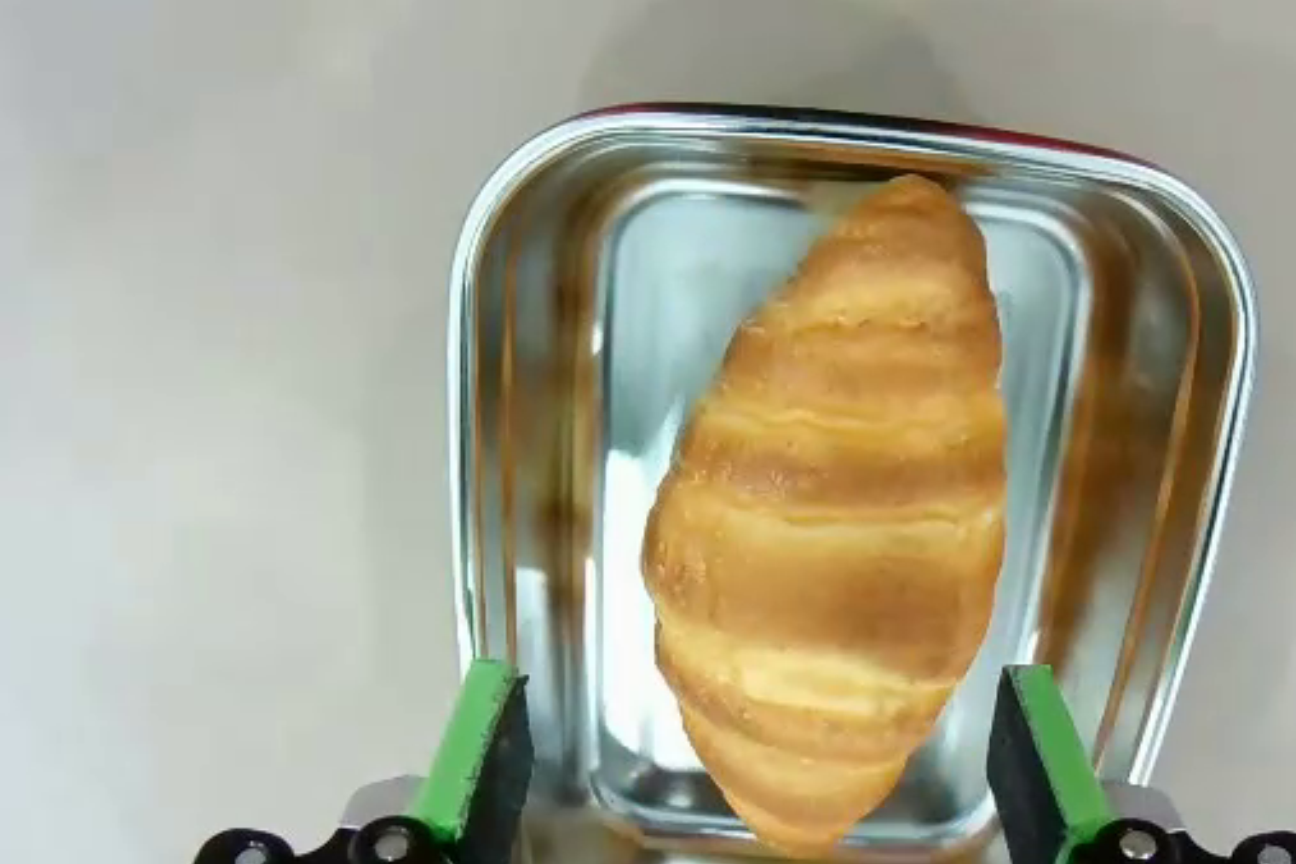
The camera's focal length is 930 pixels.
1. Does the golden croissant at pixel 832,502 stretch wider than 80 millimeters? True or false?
False.
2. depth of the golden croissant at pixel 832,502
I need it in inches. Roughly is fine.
That's 6 inches.
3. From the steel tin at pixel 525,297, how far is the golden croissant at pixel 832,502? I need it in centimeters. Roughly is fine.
approx 6 centimeters
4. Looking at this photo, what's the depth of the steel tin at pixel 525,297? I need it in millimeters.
It's 156 millimeters away.
